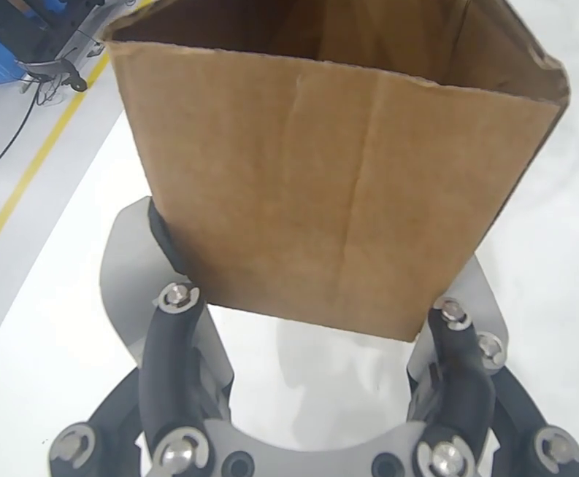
**How far back from the lens is the carton at (337, 184)? Reply in plain English.**
From the lens, the carton at (337, 184) is about 6.9 cm away.

**For the spot at (34, 450) and the spot at (332, 183), which is farther from the camera? Reply in plain English.**
Depth comparison of the spot at (34, 450) and the spot at (332, 183): the farther is the spot at (34, 450).

**Quick check: how far is the carton at (337, 184) from the spot at (384, 179)? Reply in plain English.**
The distance from the carton at (337, 184) to the spot at (384, 179) is 0.9 cm.

**Which is closest to the camera between the spot at (66, 327) and the spot at (384, 179)? Reply in plain English.**
Comparing the spot at (66, 327) and the spot at (384, 179), the smaller distance from the camera belongs to the spot at (384, 179).

**Please estimate how far the spot at (39, 152) lies from the spot at (34, 450). Reply in plain English.**
Between the spot at (39, 152) and the spot at (34, 450), the distance is 190.3 cm.

**Say the depth of the spot at (206, 168). Reply in plain English.**
Seen from the camera, the spot at (206, 168) lies at a depth of 7.4 cm.

